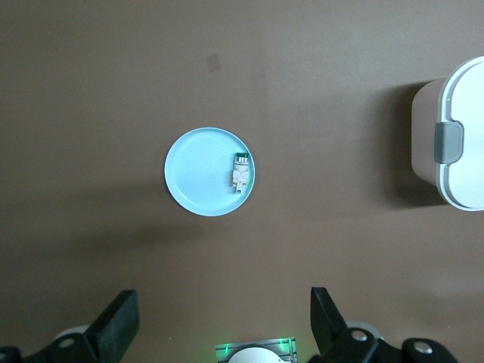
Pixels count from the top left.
Measured across, the plate near column 199, row 164 comes to nineteen centimetres.
The distance between the lens and the plate near column 199, row 164 is sixty-one centimetres.
